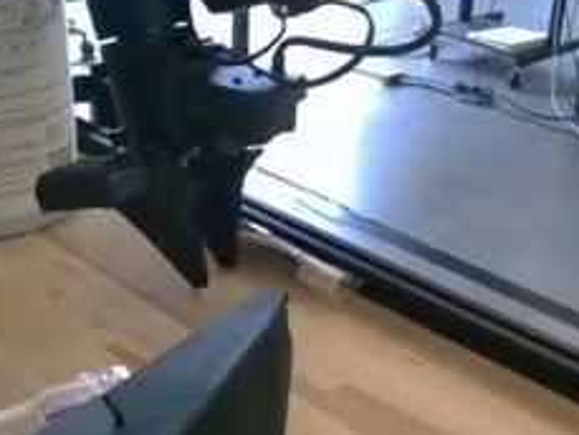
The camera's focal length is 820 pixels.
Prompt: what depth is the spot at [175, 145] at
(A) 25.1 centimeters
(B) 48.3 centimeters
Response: B

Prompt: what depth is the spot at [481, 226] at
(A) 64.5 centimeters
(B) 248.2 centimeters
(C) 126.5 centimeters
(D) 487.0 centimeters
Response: B

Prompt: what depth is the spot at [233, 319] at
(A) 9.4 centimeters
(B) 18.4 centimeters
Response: A

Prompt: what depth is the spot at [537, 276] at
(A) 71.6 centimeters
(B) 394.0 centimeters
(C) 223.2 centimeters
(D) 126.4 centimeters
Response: C

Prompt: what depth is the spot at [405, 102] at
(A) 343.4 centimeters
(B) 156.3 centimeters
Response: A

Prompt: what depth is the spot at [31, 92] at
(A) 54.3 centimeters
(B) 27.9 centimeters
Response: A

